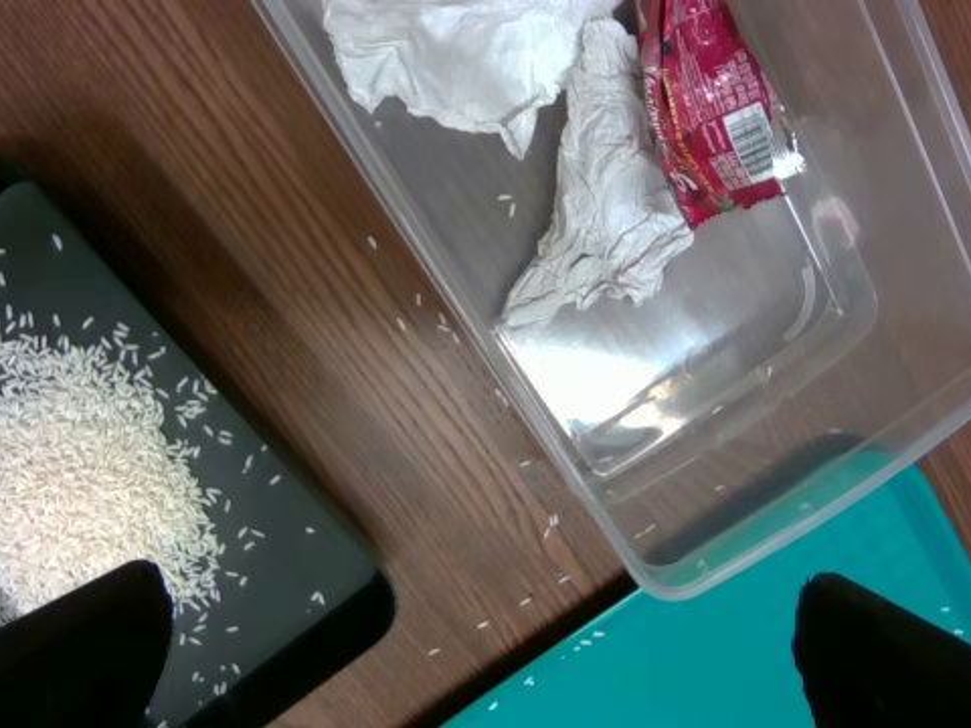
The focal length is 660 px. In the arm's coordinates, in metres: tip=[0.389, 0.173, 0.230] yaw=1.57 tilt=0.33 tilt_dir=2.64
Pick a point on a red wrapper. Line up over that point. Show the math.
Red wrapper: at (711, 100)
Going straight down, the gripper lands at: (408, 353)
Error right in the image ≈ 0.128 m
Error up in the image ≈ 0.114 m
Image right, in the arm's axes = (cos(yaw), sin(yaw)) = (cos(1.57), sin(1.57)) = (0.001, 1.000)
Image up, in the arm's axes = (-sin(yaw), cos(yaw)) = (-1.000, 0.001)
Move = error right × image right + error up × image up = 0.128 × (0.001, 1.000) + 0.114 × (-1.000, 0.001) = (-0.114, 0.128) m
Goal = tip + move = (0.389, 0.173) + (-0.114, 0.128) = (0.275, 0.301) m
Length of the move = √((-0.114)² + 0.128²) = 0.171 m
Lined up before moving (within 0.02 m)? 0.171 ≥ 0.02, so no
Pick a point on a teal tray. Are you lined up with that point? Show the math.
Teal tray: at (674, 664)
Going straight down, the gripper lands at: (408, 353)
Error right in the image ≈ 0.150 m
Error up in the image ≈ -0.183 m
Image right, in the arm's axes = (cos(yaw), sin(yaw)) = (cos(1.57), sin(1.57)) = (0.001, 1.000)
Image up, in the arm's axes = (-sin(yaw), cos(yaw)) = (-1.000, 0.001)
Move = error right × image right + error up × image up = 0.150 × (0.001, 1.000) + (-0.183) × (-1.000, 0.001) = (0.183, 0.150) m
Goal = tip + move = (0.389, 0.173) + (0.183, 0.150) = (0.572, 0.323) m
Length of the move = √(0.183² + 0.150²) = 0.237 m
Lined up (within 0.02 m)? 0.237 ≥ 0.02, so no
